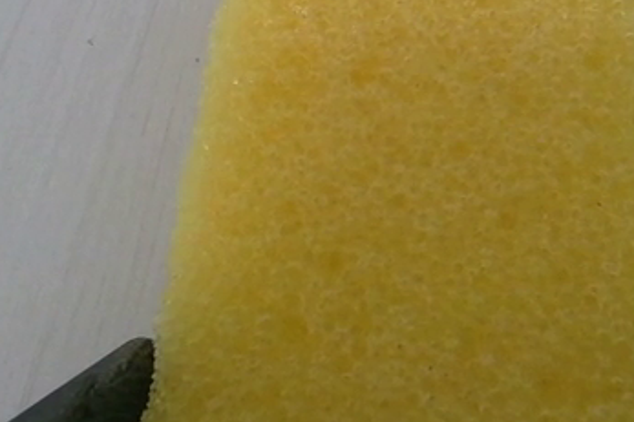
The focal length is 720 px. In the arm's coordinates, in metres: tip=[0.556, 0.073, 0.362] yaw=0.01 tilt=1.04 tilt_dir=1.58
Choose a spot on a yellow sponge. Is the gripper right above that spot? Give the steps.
Yellow sponge: at (426, 337)
Spot straight below the gripper: (435, 375)
Error right in the picture ≈ -0.001 m
Error up in the picture ≈ 0.001 m
Picture right, in the arm's axes = (cos(yaw), sin(yaw)) = (cos(0.01), sin(0.01)) = (1.000, 0.010)
Picture up, in the arm's axes = (-sin(yaw), cos(yaw)) = (-0.010, 1.000)
Move = error right * picture right + error up * picture up = -0.001 * (1.000, 0.010) + 0.001 * (-0.010, 1.000) = (-0.001, 0.001) m
Target = tip + move = (0.556, 0.073) + (-0.001, 0.001) = (0.555, 0.074) m
Length of the move = sqrt((-0.001)^2 + 0.001^2) = 0.001 m
Lined up (within 0.02 m)? 0.001 < 0.02, so yes
